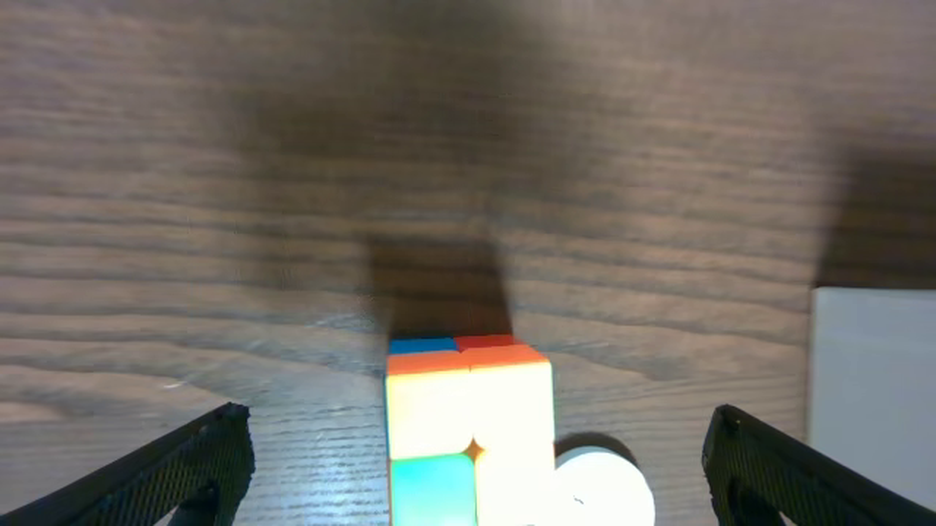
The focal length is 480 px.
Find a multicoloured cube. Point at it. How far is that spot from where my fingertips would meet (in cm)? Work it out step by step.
Where the fingertips would meet: at (468, 431), depth ~ 9.5 cm
Multicoloured cube: at (470, 385), depth ~ 13.8 cm
Ahead = object depth - fingertip depth = 13.8 - 9.5 = 4.3 cm
Right of the fingertips ~ 0.0 cm
Down from the fingertips ~ 0.1 cm
Straight-line distance = sqrt(ahead**2 + right**2 + down**2) = sqrt(4.3**2 + 0.0**2 + 0.1**2) = 4.3 cm
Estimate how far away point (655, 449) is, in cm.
20.3
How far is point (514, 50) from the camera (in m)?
0.190
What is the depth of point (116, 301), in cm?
16.9
